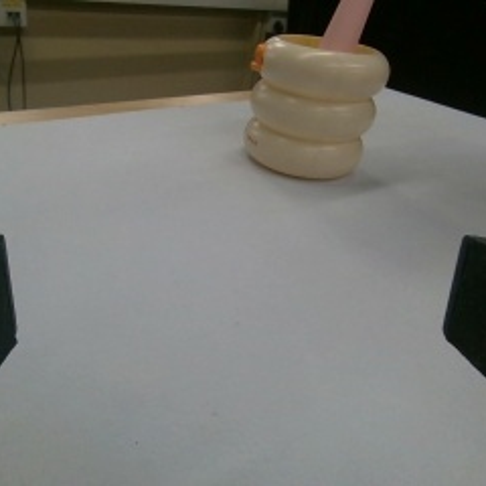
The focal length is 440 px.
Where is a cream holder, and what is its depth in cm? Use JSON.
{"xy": [316, 86], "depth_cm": 32.3}
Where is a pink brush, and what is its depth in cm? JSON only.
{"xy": [345, 29], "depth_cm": 32.5}
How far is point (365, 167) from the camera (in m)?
0.410
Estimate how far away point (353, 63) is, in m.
0.315
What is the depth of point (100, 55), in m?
1.560
